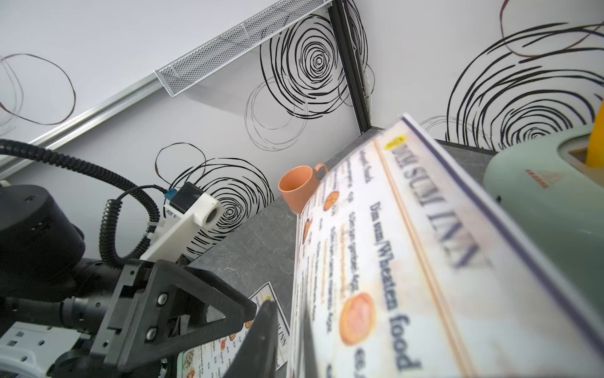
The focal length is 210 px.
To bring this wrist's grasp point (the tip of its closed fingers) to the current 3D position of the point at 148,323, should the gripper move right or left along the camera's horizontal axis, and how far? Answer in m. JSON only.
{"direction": "left", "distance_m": 0.105}

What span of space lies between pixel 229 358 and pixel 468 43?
68.9 centimetres

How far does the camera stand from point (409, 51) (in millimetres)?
509

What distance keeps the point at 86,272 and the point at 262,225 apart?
1.302ft

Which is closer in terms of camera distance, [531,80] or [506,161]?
[506,161]

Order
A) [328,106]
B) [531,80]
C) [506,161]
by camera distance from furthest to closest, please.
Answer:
[328,106]
[531,80]
[506,161]

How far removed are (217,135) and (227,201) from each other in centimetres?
18.6

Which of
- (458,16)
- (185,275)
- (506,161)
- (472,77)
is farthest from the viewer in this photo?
(472,77)

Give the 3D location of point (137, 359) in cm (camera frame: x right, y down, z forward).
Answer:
(-10.5, 10.5, 13.9)

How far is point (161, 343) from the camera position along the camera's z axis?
0.490 ft

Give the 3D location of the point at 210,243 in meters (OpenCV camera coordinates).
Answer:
(-0.272, 0.161, 0.671)

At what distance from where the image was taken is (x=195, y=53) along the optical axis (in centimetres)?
45.6

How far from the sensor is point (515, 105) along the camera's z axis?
39.3cm

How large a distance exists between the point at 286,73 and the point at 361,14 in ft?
0.812

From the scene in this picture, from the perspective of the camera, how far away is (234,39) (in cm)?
47.6

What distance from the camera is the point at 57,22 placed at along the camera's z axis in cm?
39.3

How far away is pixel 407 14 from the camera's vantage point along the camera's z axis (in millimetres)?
473

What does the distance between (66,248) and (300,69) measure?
59.9cm

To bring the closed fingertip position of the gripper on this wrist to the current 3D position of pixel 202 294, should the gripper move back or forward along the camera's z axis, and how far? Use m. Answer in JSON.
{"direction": "forward", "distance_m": 0.071}

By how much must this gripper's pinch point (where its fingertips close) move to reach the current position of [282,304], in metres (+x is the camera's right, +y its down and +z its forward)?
(-0.025, 0.144, 0.286)

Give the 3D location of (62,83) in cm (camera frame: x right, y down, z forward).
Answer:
(-46.7, -19.5, 42.1)

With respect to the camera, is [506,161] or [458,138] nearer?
[506,161]

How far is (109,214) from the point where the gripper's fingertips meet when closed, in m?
0.174

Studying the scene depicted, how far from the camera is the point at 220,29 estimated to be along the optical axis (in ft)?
1.630

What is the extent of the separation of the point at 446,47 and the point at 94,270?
655 mm

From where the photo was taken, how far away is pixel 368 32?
1.905 feet
